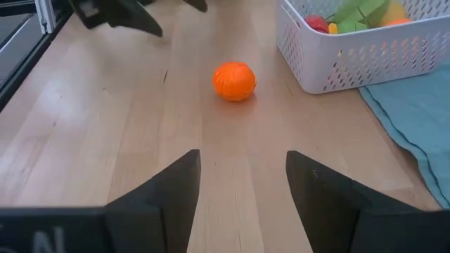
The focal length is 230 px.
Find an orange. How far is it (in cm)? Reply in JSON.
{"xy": [233, 78], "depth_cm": 26.4}
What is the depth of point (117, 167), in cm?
24.1
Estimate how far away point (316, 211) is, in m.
0.08
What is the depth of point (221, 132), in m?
0.26
